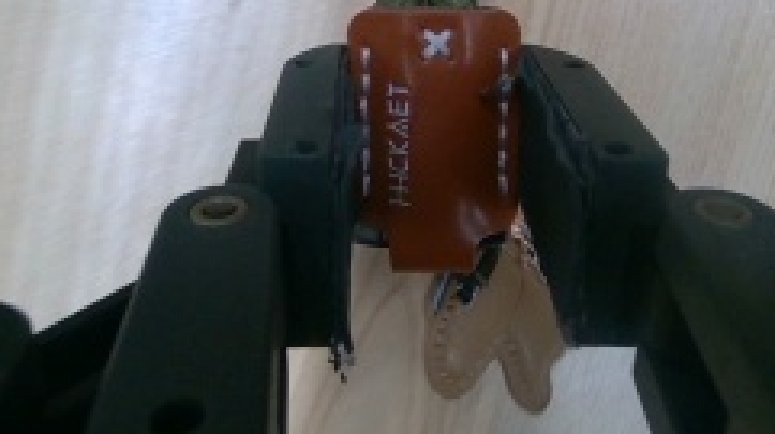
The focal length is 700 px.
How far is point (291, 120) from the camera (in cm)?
8.8
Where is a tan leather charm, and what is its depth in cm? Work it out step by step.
Location: (432, 56)
Opposite edges: (434, 11), (434, 271)
Size in pixels = 271 - 11 = 260 px
Physical size ~ 3.9 cm
Depth = focal length * physical size / size in pixels = 700 * 3.9 / 260 = 10.5 cm
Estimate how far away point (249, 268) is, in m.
0.068
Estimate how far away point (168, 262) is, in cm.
6.9
